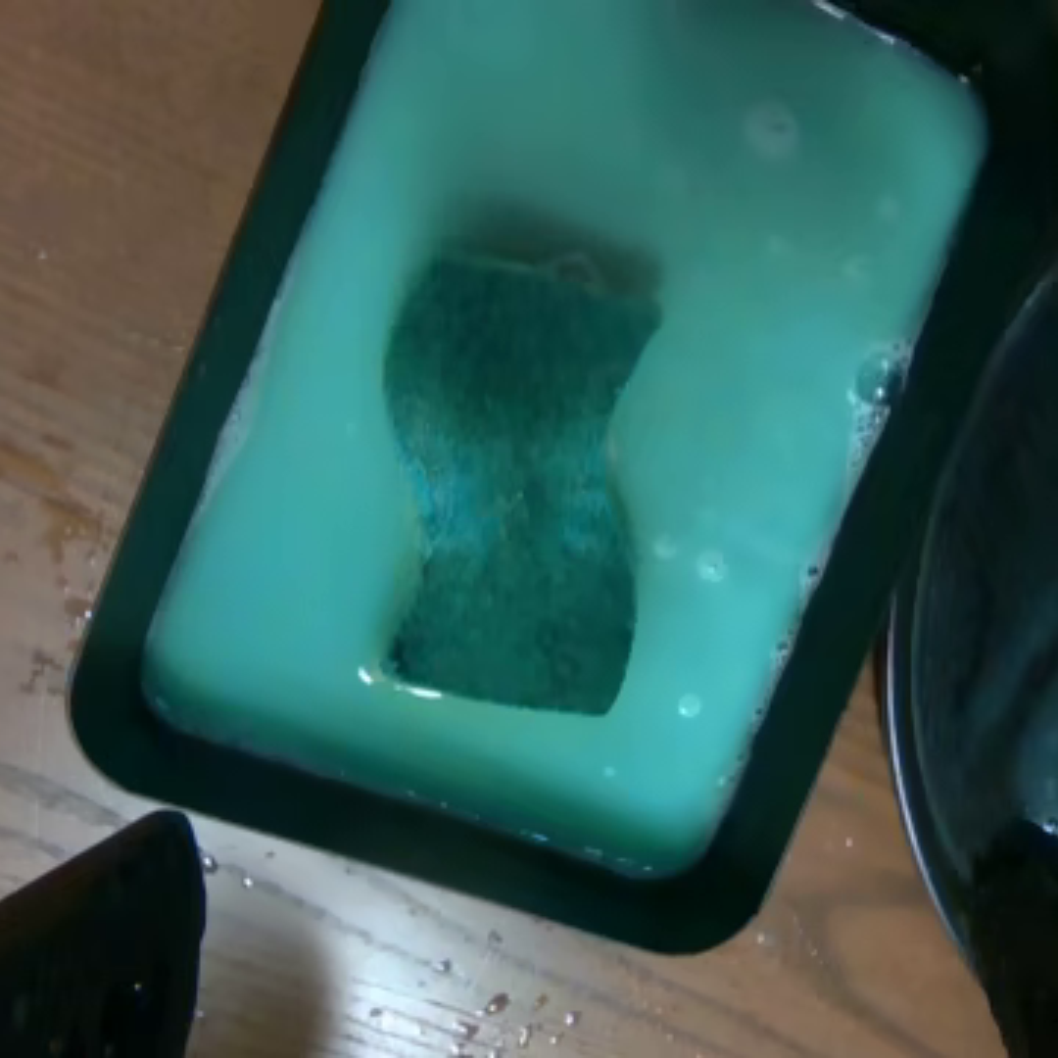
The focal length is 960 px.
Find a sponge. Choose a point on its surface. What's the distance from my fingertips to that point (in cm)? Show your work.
Where the fingertips would meet: at (578, 868), depth ≈ 9.5 cm
Sponge: at (518, 342), depth ≈ 25.4 cm
Ahead = object depth − fingertip depth = 25.4 − 9.5 = 15.9 cm
Right of the fingertips ≈ -1.8 cm
Down from the fingertips ≈ -8.4 cm
Total distance = √(ahead² + right² + down²) = √(15.9² + (-1.8)² + (-8.4)²) = 18.1 cm
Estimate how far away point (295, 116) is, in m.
0.237
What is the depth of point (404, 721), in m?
0.271
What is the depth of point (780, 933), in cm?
30.6
